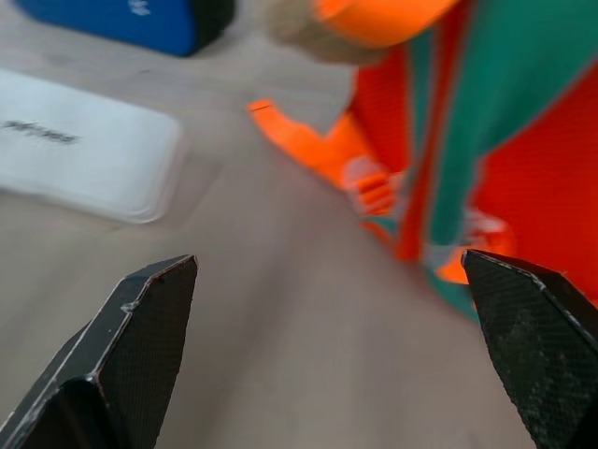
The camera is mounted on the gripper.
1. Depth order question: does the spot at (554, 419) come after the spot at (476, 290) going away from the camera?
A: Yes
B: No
B
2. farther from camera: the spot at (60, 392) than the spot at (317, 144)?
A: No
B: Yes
A
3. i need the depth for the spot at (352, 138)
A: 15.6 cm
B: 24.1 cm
B
